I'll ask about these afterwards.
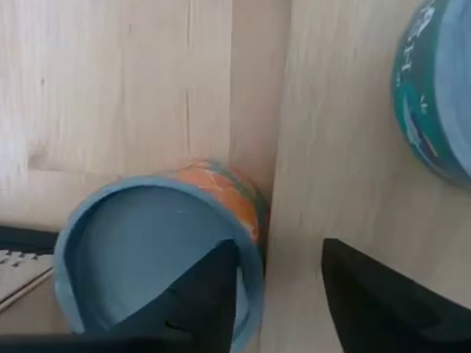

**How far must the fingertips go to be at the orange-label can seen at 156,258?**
3.8 cm

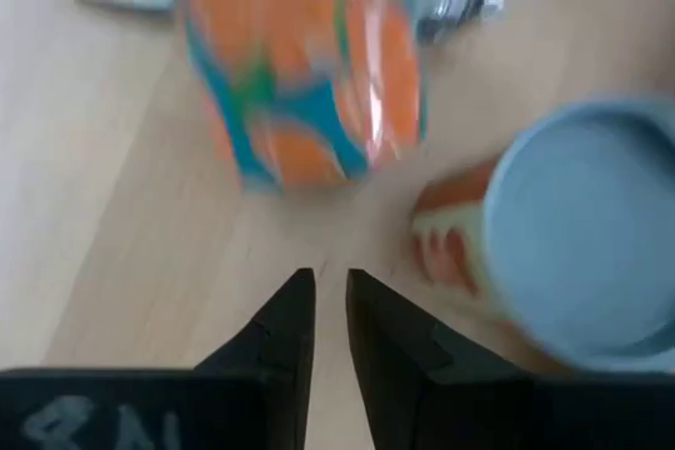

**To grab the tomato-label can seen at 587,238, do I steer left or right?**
Right

